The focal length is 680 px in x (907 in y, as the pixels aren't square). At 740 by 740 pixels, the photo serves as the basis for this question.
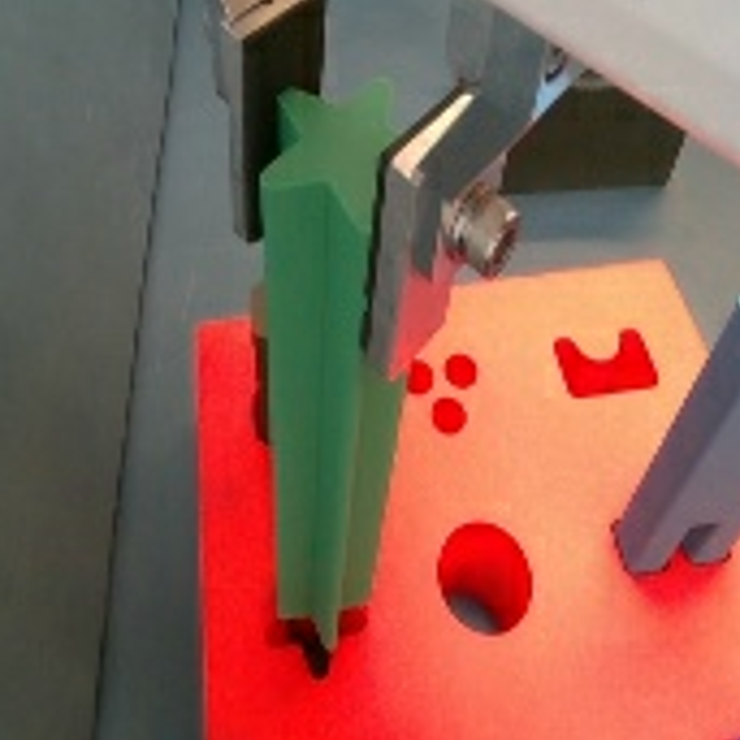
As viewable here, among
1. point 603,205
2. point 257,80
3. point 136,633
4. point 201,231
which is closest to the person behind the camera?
point 257,80

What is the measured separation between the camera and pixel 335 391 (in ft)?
0.525

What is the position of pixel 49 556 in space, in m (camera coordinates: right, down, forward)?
(-0.137, 0.060, 0.274)

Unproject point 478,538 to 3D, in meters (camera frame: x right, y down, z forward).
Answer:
(0.043, 0.052, 0.280)

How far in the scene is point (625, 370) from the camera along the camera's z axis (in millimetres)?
334

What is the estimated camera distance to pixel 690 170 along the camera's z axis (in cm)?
46.1

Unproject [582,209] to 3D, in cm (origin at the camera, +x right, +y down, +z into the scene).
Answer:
(12.9, -7.4, 43.9)

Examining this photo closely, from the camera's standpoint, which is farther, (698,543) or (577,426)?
(577,426)

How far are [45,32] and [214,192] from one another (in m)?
0.121

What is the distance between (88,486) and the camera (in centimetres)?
30.3

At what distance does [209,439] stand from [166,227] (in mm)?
167

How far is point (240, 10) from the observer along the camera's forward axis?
0.125 m

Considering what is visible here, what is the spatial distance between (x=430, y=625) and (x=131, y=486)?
0.530 ft

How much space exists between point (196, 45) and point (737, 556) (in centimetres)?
43.0

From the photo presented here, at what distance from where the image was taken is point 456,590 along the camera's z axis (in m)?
0.302

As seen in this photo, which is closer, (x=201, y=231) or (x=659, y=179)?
(x=201, y=231)

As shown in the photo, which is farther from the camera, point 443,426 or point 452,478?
point 443,426

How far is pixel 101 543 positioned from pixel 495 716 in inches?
7.07

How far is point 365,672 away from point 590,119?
0.943 feet

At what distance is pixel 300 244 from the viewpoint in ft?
0.458

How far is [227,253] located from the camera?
0.406 m

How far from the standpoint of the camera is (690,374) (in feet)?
1.036

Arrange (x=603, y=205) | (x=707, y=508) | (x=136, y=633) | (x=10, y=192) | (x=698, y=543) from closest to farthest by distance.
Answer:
(x=707, y=508) → (x=698, y=543) → (x=136, y=633) → (x=10, y=192) → (x=603, y=205)
